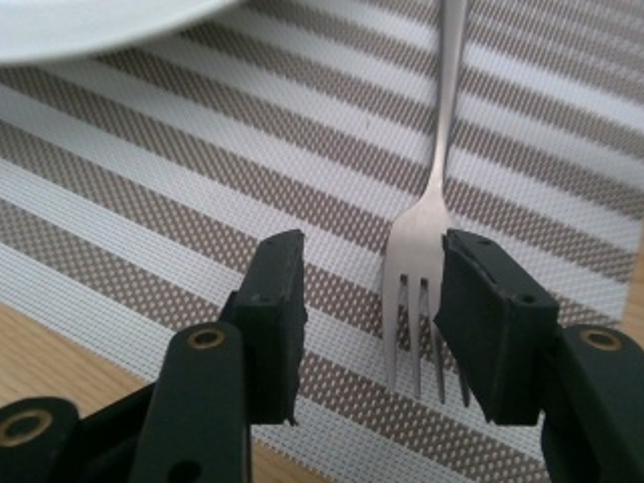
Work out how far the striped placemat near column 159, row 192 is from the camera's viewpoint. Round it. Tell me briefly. Roughly 0.14 m from the viewpoint.
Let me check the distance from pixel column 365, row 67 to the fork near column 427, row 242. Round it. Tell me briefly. approx 0.07 m
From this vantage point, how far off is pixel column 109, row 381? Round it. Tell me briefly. Looks like 0.12 m.
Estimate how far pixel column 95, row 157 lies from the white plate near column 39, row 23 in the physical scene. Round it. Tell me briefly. 0.04 m
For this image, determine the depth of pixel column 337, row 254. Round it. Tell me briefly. Maybe 0.13 m.
